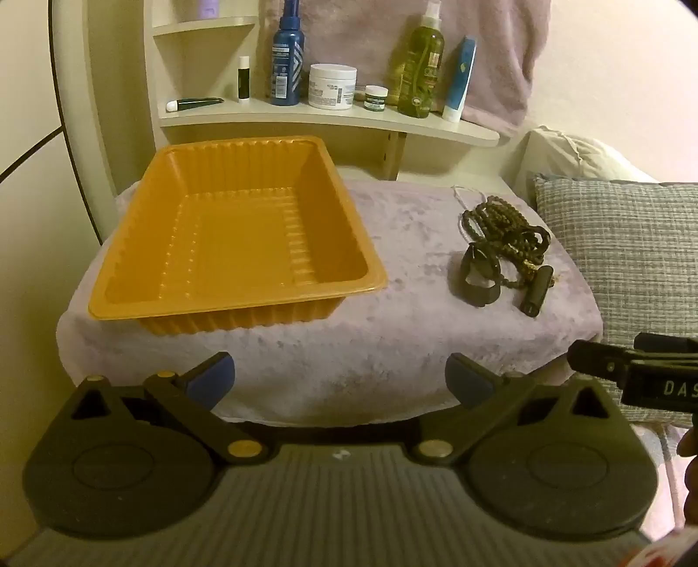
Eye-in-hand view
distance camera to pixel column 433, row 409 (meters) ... 0.337
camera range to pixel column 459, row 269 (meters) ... 0.339
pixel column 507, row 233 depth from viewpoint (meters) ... 0.361
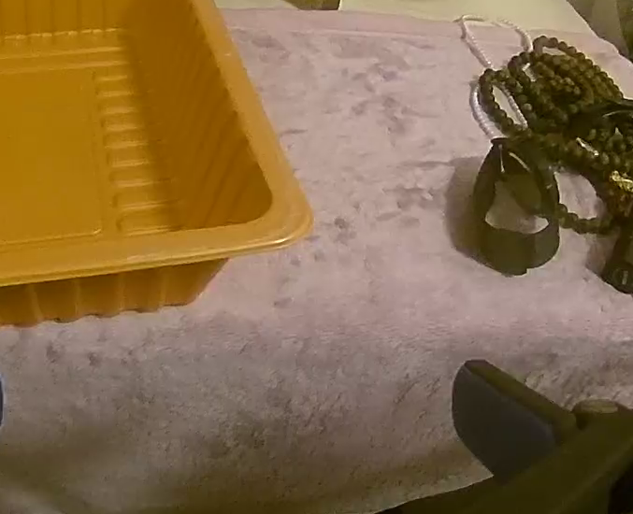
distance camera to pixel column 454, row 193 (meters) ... 0.355
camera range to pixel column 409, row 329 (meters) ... 0.292
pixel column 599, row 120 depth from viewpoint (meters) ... 0.398
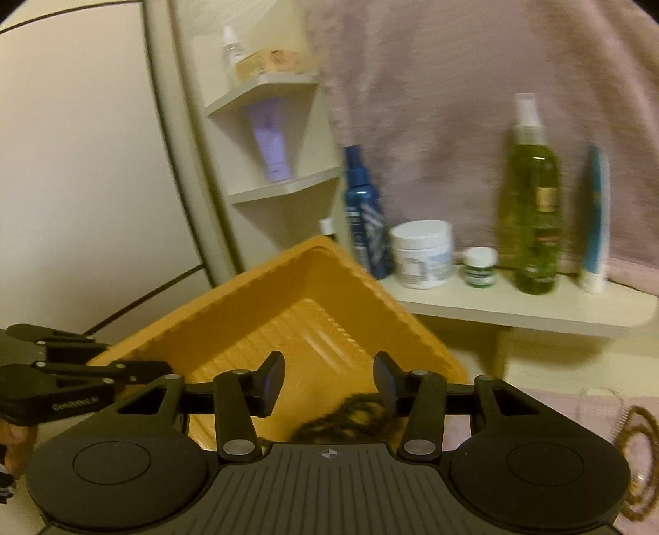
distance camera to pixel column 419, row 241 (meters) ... 0.286
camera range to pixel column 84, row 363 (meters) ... 0.181
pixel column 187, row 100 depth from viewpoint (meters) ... 0.456
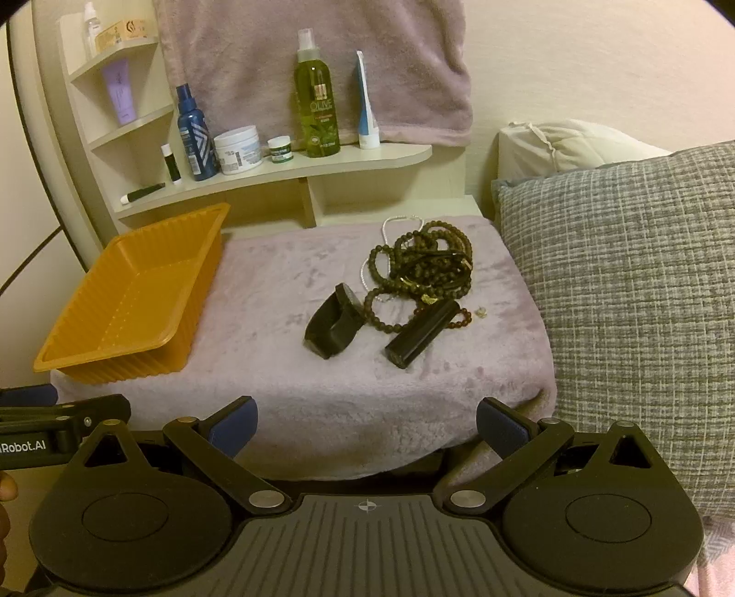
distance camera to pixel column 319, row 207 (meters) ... 0.473
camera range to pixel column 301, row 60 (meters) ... 0.340
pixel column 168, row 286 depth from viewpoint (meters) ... 0.414
